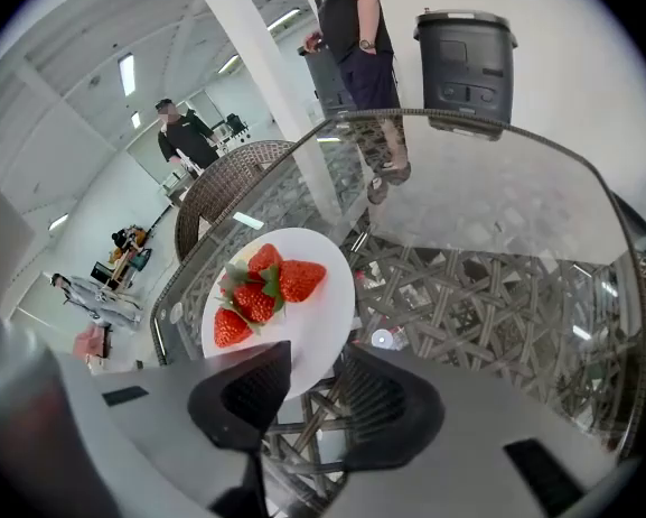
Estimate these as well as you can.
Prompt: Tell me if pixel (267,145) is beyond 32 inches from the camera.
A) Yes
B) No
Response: B

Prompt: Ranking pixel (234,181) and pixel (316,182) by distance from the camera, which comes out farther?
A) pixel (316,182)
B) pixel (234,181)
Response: B

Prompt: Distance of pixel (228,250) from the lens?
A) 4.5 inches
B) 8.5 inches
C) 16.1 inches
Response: B

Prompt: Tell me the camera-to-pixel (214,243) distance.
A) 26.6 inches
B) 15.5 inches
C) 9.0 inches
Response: C

